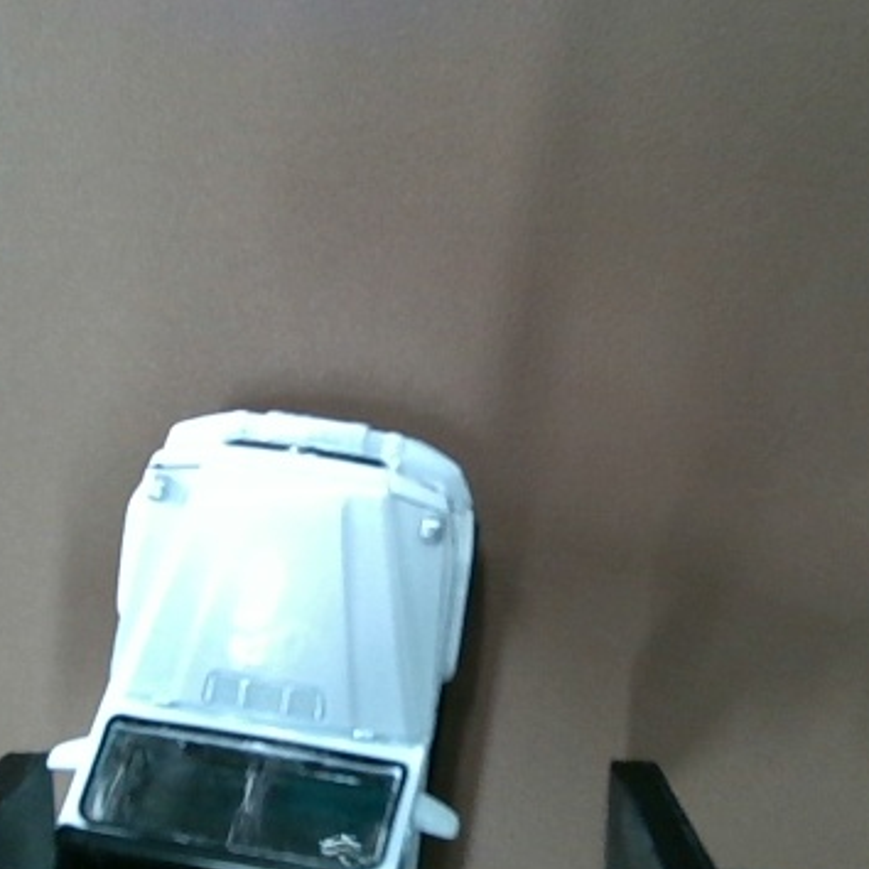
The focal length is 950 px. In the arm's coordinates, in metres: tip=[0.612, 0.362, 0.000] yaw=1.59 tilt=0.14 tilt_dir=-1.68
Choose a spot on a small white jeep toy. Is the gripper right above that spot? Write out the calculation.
Small white jeep toy: pixel (244, 816)
Where the gripper would land: (338, 779)
Gap right in the image ≈ -0.006 m
Gap up in the image ≈ 0.010 m (measured in the arm's xy plane; from this camera angle, the point appears below the landing spot)
Image right, in the arm's axes = (cos(yaw), sin(yaw)) = (cos(1.59), sin(1.59)) = (-0.019, 1.000)
Image up, in the arm's axes = (-sin(yaw), cos(yaw)) = (-1.000, -0.019)
Move = gap right * image right + gap up * image up = -0.006 * (-0.019, 1.000) + 0.010 * (-1.000, -0.019) = (-0.010, -0.006) m
New position = tip + move = (0.612, 0.362) + (-0.010, -0.006) = (0.602, 0.356) m
Length of the move = sqrt((-0.010)^2 + (-0.006)^2) = 0.012 m
Lined up (within 0.02 m)? 0.012 < 0.02, so yes
